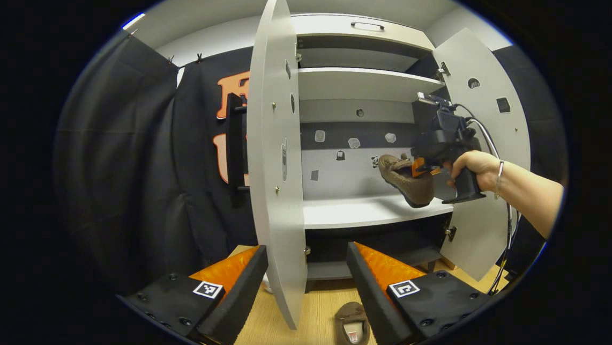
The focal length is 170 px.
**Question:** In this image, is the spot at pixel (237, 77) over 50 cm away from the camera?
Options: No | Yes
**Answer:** Yes

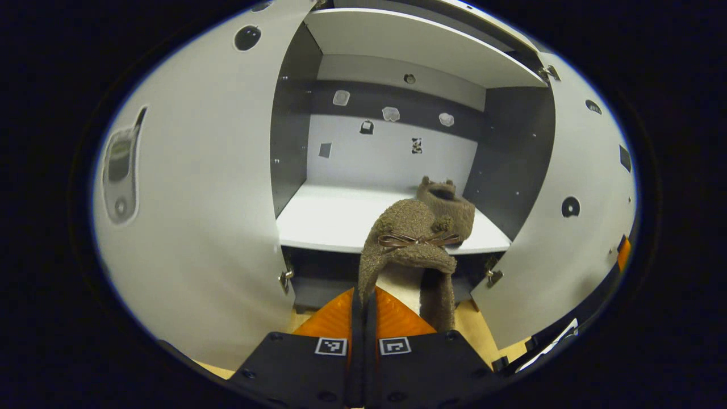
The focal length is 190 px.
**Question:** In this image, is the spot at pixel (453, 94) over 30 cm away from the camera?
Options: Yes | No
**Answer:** Yes

